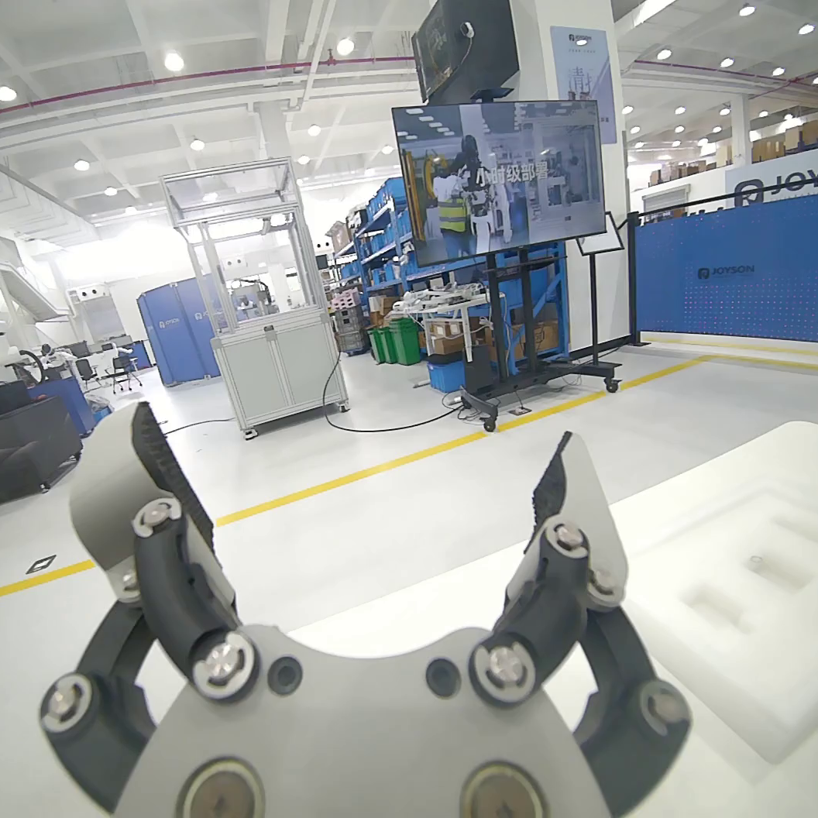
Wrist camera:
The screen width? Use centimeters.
~79 centimetres
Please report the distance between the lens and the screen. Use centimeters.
~214 centimetres
